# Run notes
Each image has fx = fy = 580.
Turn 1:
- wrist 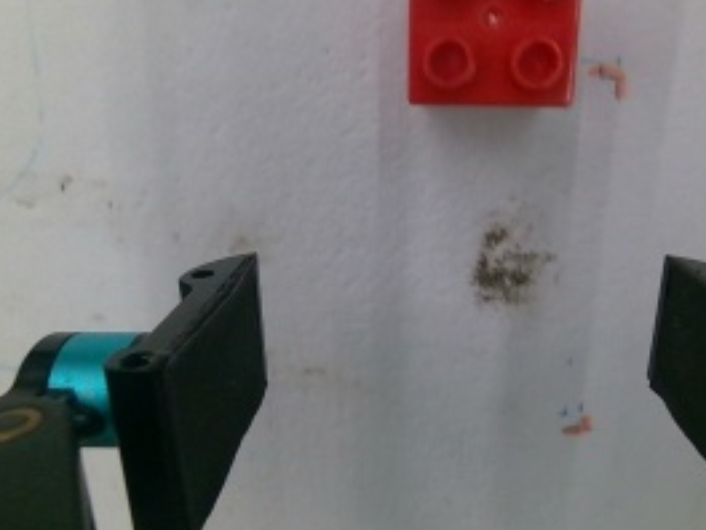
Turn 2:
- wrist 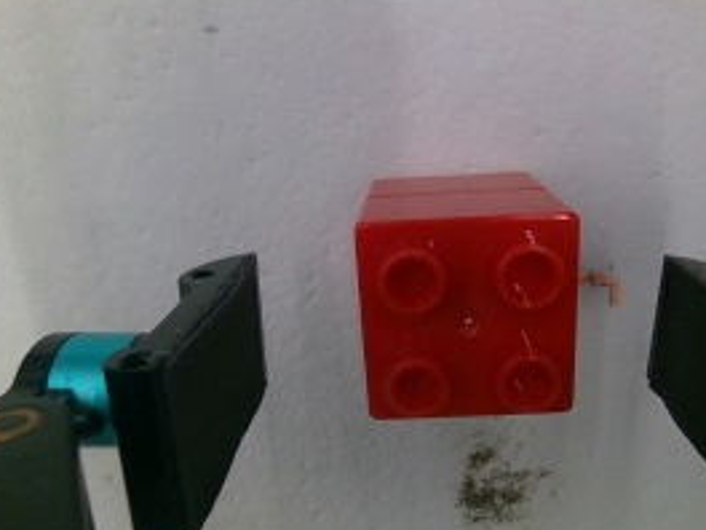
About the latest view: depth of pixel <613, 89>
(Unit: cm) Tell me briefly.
Around 10.8 centimetres.

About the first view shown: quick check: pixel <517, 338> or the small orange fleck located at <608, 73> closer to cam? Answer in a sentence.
The small orange fleck located at <608, 73> sits closer.

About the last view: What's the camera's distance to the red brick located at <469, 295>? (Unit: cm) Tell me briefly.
Looks like 7.9 centimetres.

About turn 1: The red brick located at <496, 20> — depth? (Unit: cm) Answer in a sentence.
The depth is 10.4 centimetres.

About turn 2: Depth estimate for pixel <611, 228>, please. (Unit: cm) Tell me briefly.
Estimated at 11.5 centimetres.

